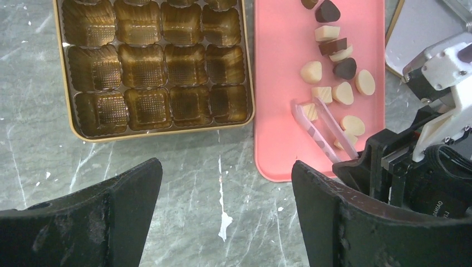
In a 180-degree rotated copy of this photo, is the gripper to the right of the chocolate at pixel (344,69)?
yes
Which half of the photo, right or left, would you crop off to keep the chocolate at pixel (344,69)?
left
